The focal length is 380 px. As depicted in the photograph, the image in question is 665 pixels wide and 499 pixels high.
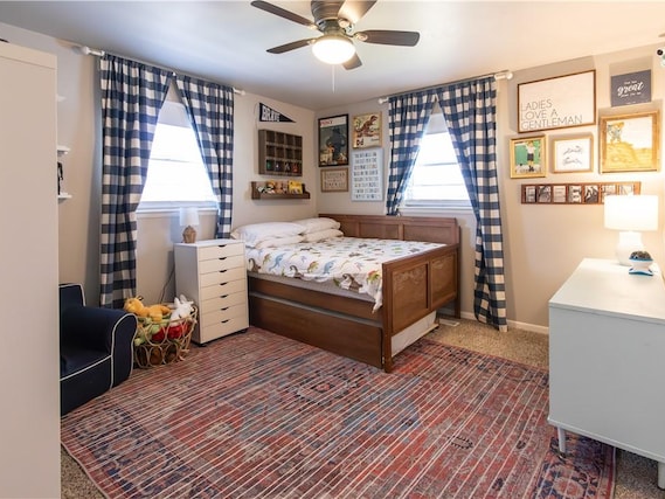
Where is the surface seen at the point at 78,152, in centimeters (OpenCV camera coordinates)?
(-193, -74, 297)

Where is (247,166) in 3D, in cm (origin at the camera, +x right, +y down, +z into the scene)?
(-92, -90, 415)

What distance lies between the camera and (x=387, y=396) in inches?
92.8

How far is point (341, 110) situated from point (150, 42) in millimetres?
2280

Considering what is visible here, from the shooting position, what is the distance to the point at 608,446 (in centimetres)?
180

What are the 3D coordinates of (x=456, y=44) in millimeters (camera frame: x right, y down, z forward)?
(933, -1536, 2808)

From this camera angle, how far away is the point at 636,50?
2.80m

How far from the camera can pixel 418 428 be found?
6.64ft

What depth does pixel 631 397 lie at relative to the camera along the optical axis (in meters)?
1.49

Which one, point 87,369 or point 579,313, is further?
point 87,369

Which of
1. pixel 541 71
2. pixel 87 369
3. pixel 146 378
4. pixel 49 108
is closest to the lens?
pixel 49 108

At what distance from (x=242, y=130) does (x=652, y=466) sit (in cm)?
408

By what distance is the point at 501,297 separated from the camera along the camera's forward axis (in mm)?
3436

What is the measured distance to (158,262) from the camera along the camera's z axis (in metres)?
3.47

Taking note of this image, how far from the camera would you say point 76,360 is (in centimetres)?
223

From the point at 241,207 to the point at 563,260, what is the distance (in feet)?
10.4

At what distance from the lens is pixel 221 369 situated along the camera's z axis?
2.79m

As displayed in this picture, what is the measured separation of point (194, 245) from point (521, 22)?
2927 millimetres

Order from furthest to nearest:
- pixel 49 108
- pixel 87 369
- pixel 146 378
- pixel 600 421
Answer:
pixel 146 378
pixel 87 369
pixel 600 421
pixel 49 108

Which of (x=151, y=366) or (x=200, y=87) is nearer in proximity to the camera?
(x=151, y=366)

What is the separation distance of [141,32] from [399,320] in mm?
2718

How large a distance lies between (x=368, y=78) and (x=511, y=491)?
3.35 metres
